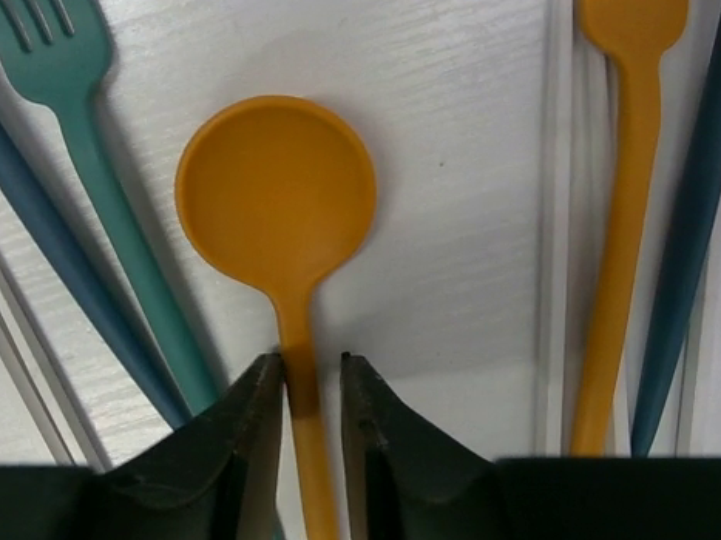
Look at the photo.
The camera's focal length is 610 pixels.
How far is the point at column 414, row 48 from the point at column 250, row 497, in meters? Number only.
0.093

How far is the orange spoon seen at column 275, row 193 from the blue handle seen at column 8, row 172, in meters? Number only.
0.058

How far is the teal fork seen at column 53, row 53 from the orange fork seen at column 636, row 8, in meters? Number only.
0.116

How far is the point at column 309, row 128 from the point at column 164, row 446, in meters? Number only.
0.067

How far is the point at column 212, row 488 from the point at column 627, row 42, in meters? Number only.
0.113

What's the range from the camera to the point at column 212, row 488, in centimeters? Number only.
6.7

